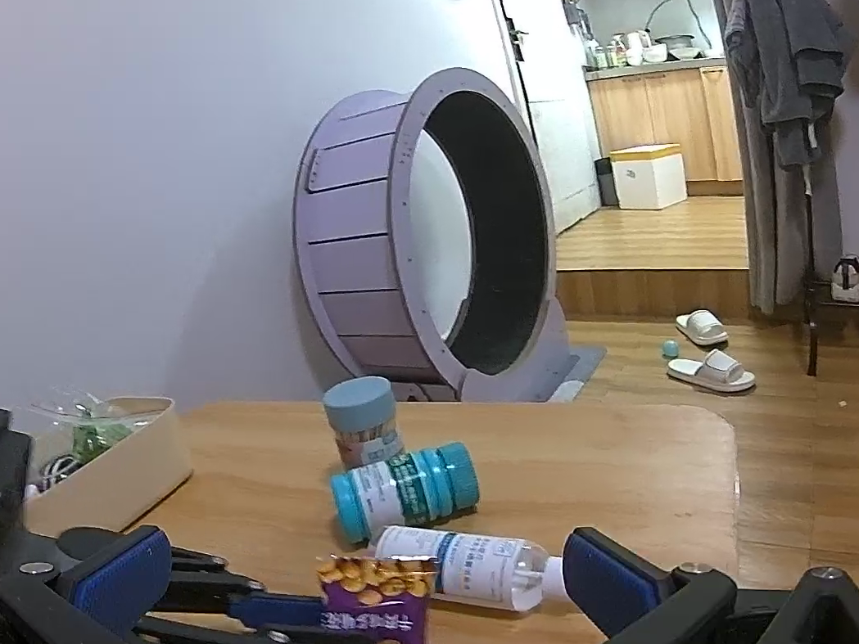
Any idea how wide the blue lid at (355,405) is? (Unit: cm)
About 4.7 cm.
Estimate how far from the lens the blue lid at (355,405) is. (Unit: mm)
About 415 mm.
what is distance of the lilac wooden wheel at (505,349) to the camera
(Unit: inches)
About 64.8 in.
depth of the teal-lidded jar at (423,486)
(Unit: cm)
About 37.8 cm.
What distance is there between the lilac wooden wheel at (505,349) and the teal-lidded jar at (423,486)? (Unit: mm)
About 1324 mm.
